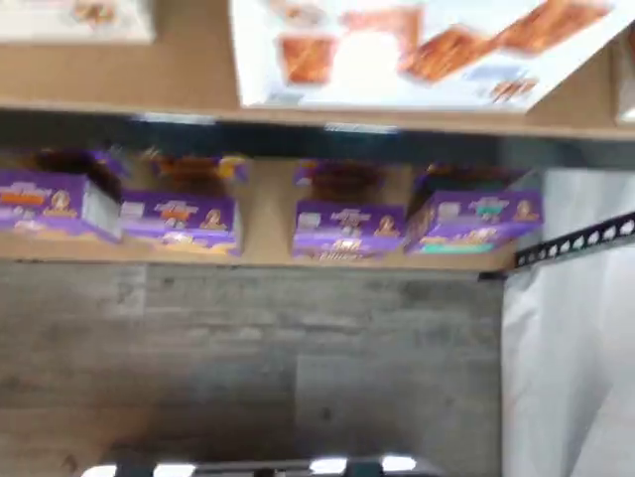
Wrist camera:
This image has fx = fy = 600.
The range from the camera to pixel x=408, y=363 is 100 cm.
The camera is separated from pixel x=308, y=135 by 32 cm.
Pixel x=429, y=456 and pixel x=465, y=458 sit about 6 cm from each other.
